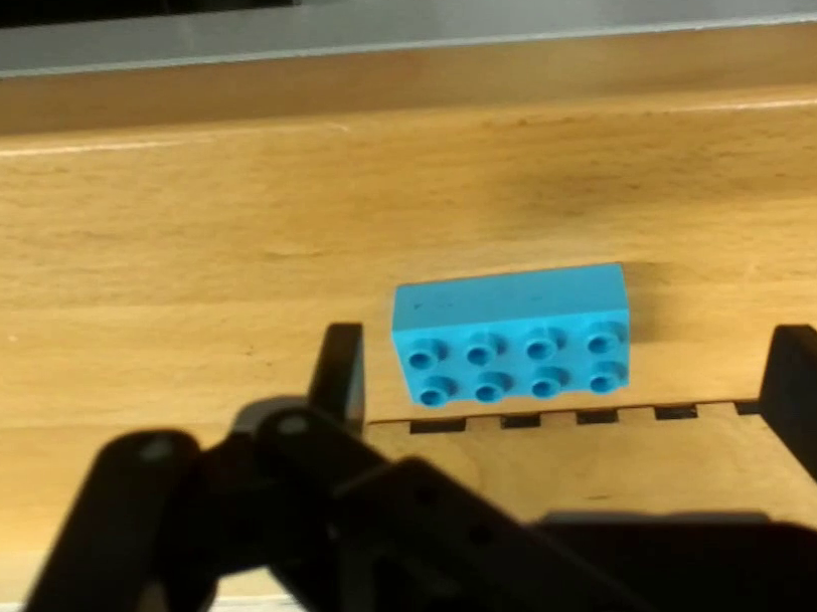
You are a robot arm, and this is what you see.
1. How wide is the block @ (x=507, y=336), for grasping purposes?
3.5 cm
